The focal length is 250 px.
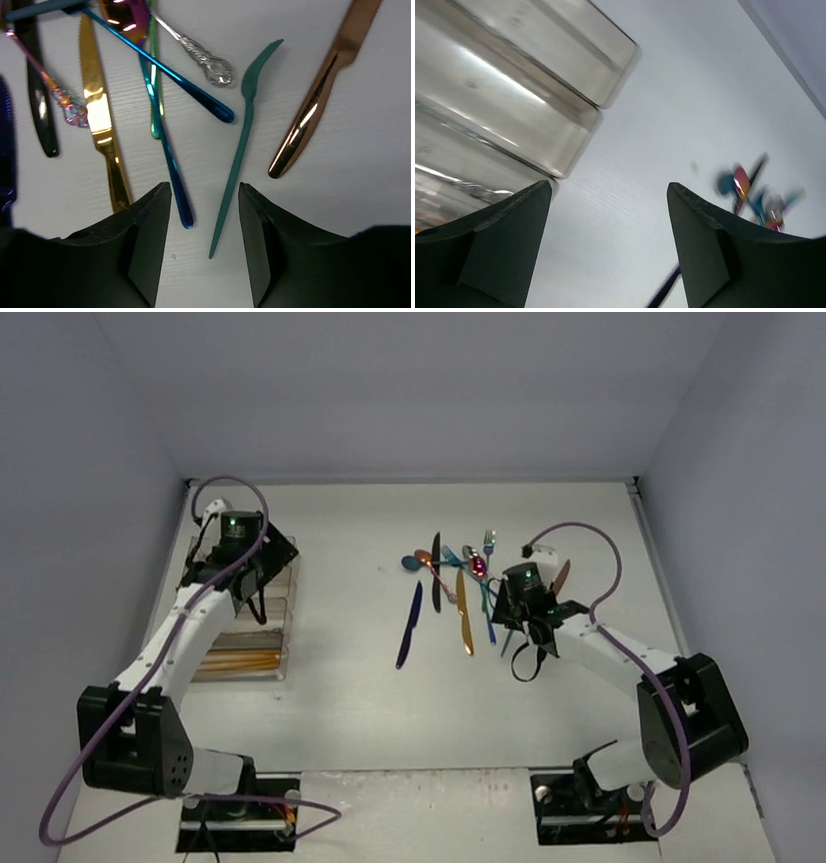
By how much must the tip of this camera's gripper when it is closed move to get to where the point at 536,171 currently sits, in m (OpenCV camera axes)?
(-0.085, -0.002, 0.129)

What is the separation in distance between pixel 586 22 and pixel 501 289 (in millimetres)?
282

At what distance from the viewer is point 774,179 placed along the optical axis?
45.7 centimetres

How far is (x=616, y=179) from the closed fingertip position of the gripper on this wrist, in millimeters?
173

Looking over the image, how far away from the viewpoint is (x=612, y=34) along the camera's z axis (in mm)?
300

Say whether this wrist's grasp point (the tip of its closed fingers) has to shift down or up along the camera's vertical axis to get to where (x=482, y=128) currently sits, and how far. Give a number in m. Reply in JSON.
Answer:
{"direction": "up", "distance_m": 0.047}

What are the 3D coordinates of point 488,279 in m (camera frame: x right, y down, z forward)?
(-0.042, 0.040, 0.081)

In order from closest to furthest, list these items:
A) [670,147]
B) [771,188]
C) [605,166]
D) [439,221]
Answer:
[439,221]
[605,166]
[670,147]
[771,188]

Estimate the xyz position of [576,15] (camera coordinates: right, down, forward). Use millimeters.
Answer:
(-46, -161, 279)

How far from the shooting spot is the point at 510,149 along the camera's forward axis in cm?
26.5

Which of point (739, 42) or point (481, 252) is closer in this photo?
point (481, 252)

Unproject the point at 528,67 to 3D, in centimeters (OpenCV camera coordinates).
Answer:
(-9.5, -9.6, 26.4)

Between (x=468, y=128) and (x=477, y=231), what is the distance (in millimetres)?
208

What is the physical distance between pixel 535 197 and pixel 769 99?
1.469 ft

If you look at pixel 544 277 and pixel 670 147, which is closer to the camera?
pixel 544 277

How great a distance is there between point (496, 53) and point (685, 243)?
25.1 cm

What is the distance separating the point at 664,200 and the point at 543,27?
0.26 metres

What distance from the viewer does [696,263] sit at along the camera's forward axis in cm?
9.7

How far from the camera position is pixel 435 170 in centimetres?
23.8

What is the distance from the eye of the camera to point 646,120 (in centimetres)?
33.2

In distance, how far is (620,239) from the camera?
13.10 inches

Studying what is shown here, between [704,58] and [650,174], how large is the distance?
188 millimetres

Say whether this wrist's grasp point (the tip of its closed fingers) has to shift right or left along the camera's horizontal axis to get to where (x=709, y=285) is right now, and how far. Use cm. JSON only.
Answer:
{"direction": "right", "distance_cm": 3.6}

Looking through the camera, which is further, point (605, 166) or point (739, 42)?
point (739, 42)

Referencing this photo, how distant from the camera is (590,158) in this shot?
304mm

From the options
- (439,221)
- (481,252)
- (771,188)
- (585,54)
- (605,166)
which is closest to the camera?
(481,252)

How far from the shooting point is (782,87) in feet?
1.45
